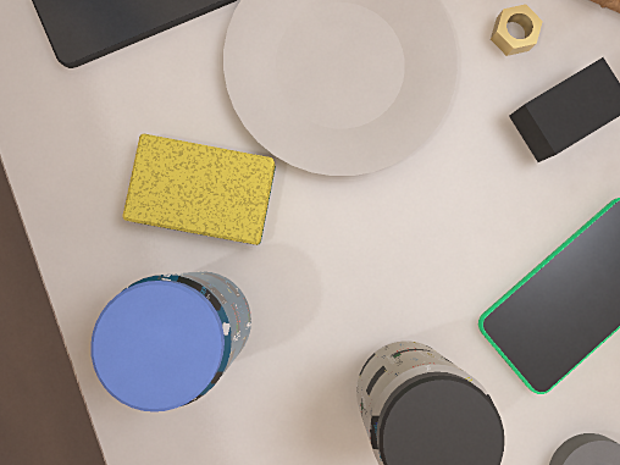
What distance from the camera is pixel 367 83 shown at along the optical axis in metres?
0.455

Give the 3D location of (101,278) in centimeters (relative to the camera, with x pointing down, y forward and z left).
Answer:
(3.5, 45.2, 15.7)

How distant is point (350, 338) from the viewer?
1.475ft

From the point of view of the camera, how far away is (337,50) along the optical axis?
0.457 m

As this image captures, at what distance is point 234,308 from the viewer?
0.374m

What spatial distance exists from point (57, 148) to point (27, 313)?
21.4cm

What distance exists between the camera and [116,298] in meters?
0.315

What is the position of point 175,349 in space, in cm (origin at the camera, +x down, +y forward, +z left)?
(6.1, 31.3, 7.1)

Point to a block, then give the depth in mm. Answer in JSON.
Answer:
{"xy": [571, 110], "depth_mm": 423}

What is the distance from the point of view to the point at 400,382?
0.339m

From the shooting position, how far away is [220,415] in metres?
0.447

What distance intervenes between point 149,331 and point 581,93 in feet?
1.119

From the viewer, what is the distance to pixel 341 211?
45.4 centimetres

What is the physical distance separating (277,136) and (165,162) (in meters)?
0.085

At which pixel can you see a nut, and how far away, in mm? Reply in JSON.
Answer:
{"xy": [524, 21], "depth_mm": 454}

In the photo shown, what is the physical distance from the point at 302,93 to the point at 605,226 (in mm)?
256
